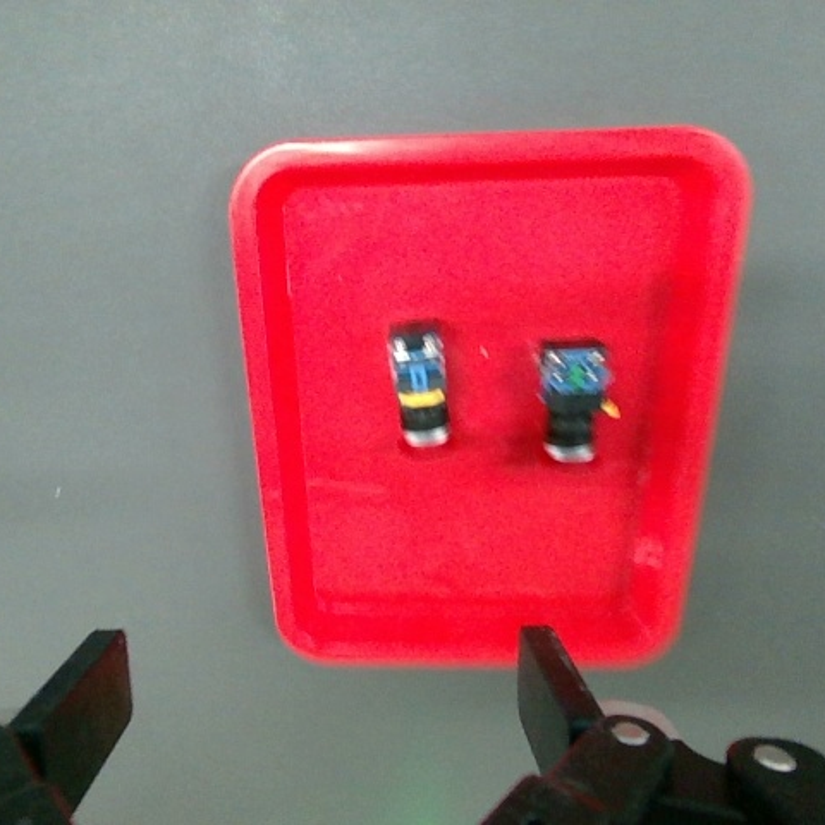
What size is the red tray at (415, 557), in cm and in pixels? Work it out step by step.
True size ≈ 26.5 cm
Edge pixels: (252, 410), (717, 393)
Apparent size = √((717 − 252)² + (410 − 393)²) = 465 px
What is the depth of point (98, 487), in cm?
44.6
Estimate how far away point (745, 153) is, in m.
0.348
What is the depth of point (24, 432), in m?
0.435
